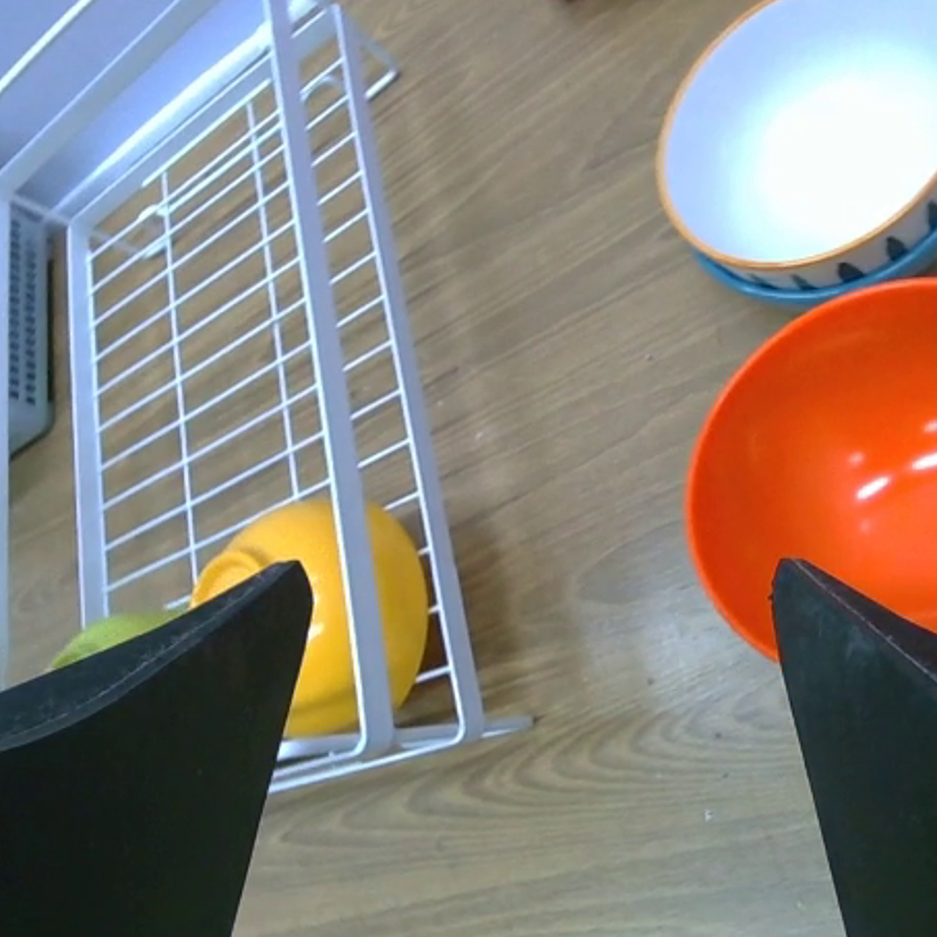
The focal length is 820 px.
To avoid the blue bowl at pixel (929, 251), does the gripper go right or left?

left

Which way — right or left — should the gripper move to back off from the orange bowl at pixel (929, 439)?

left

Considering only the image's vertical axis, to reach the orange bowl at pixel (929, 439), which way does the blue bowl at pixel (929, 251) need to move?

down

